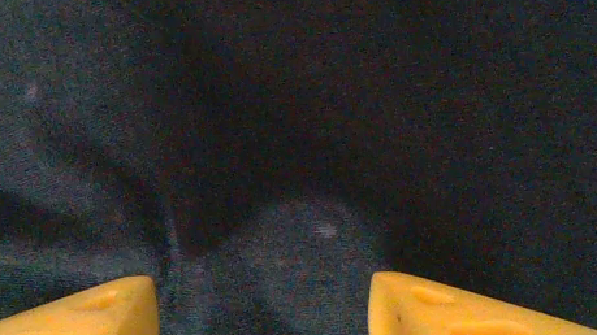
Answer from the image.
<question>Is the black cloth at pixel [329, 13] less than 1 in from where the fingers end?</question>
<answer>nope</answer>
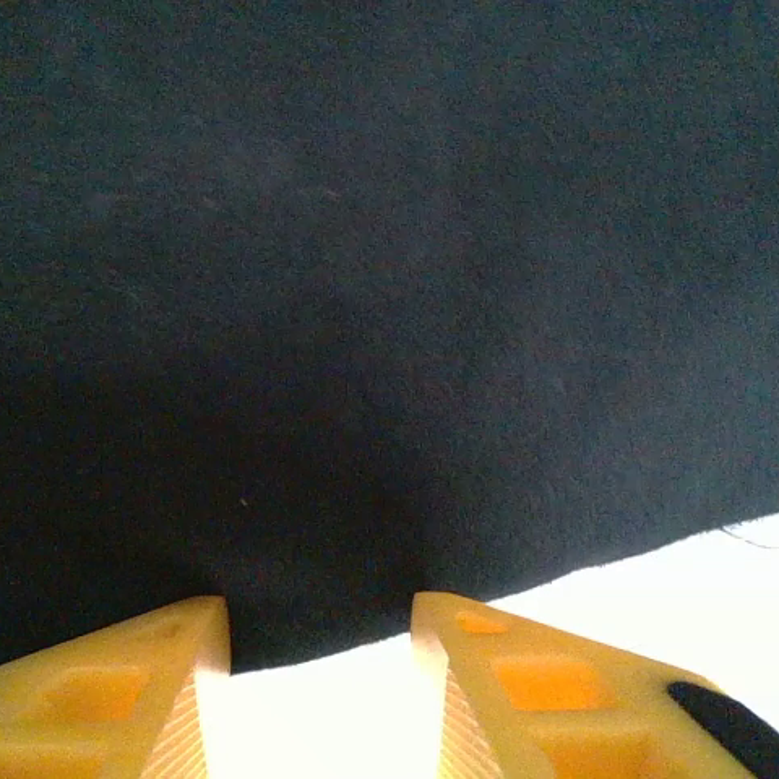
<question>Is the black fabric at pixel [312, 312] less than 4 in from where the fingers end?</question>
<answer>yep</answer>
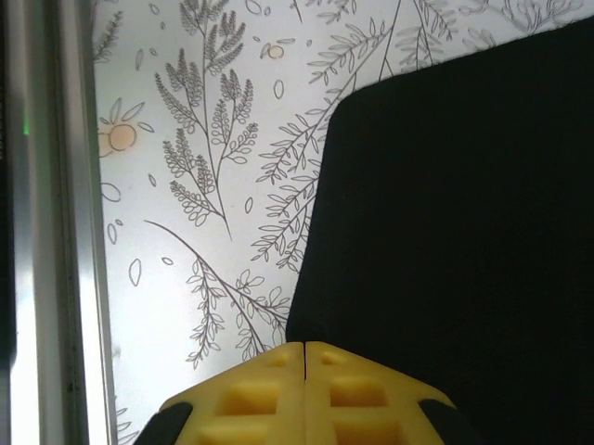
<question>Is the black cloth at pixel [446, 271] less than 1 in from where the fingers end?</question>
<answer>nope</answer>
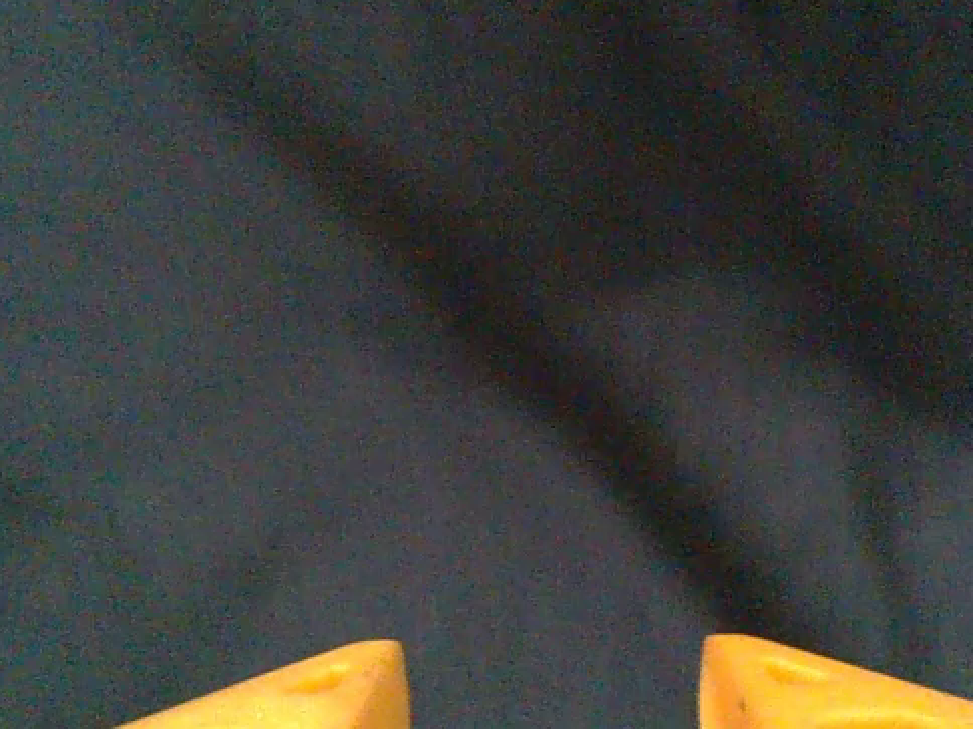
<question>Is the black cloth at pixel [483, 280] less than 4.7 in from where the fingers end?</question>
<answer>yep</answer>
